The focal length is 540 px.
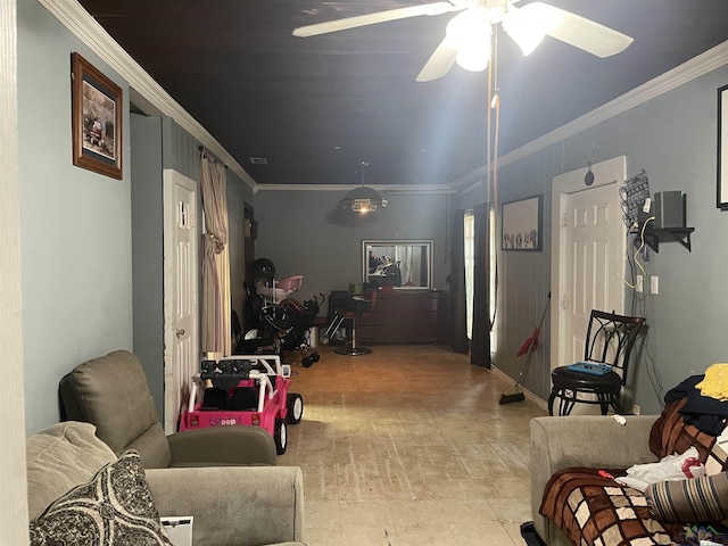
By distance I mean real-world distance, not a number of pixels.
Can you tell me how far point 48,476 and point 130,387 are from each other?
2.59 feet

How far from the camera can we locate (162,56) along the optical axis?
276cm

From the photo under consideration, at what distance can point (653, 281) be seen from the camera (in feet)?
10.9

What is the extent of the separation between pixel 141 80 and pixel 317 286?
5.63 m

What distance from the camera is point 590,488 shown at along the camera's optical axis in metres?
2.16

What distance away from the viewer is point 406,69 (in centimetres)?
295

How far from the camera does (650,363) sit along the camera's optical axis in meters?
3.36

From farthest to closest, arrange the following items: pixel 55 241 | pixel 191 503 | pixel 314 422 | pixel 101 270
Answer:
pixel 314 422
pixel 101 270
pixel 55 241
pixel 191 503

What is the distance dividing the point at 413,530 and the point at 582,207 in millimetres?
2761

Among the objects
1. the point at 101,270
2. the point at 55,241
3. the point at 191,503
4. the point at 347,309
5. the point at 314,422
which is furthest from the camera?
the point at 347,309

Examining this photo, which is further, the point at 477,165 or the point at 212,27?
the point at 477,165

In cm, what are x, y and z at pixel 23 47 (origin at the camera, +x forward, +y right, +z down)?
(185, -117, -77)

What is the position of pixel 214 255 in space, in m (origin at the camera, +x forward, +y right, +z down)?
(4.51, -1.25, -0.15)

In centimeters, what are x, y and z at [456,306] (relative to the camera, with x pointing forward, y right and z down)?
(754, 130, 47)

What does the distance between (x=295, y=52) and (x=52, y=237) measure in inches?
56.7

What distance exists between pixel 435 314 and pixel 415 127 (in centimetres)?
422

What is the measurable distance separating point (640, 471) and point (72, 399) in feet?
7.55

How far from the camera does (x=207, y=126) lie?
435cm

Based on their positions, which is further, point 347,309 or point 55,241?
point 347,309

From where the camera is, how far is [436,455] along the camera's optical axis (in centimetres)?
370

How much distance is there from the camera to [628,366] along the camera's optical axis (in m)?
3.60

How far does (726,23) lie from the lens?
2.37 m
